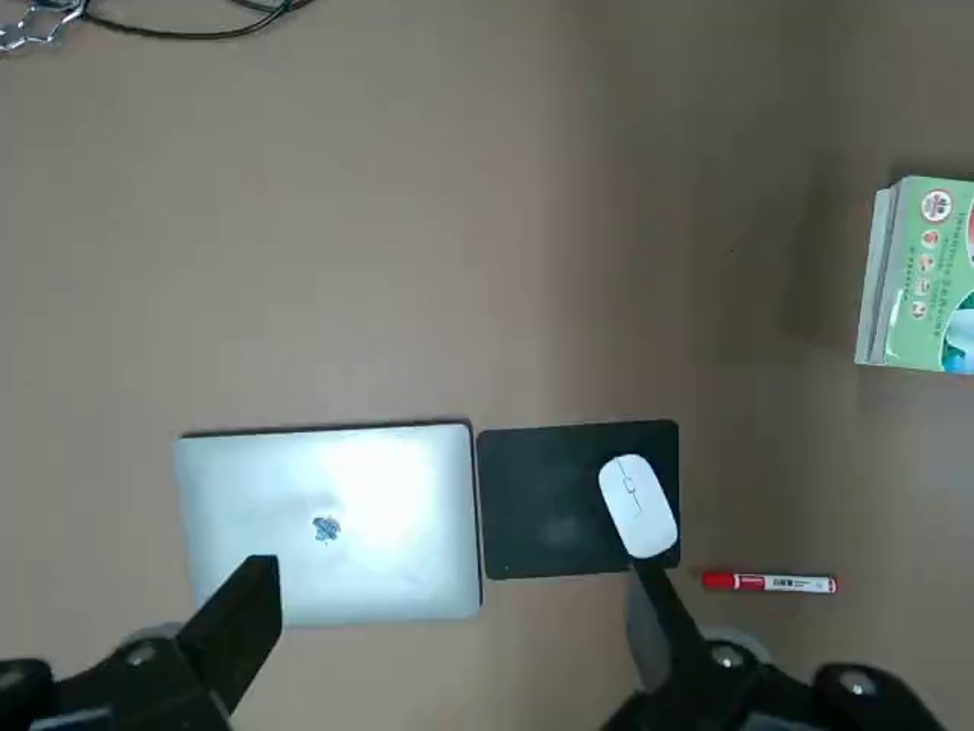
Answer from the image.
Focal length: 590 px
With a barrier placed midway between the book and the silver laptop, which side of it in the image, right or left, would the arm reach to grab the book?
Right
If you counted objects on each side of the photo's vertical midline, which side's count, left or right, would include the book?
Right
